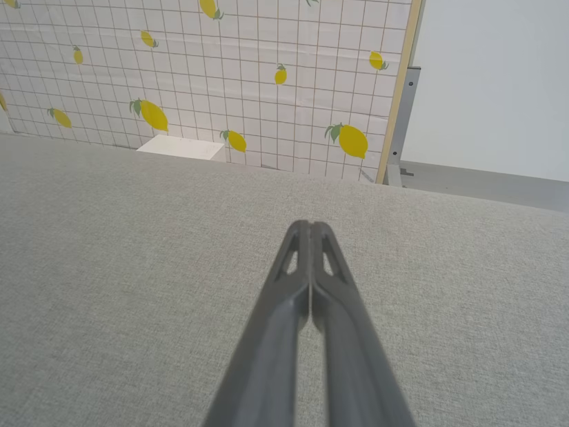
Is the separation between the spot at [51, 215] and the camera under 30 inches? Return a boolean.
true
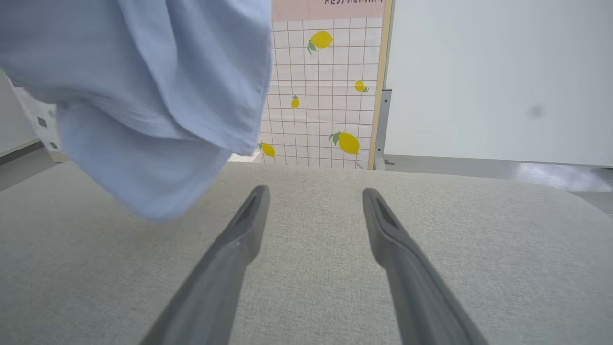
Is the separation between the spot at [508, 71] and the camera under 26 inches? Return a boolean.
false
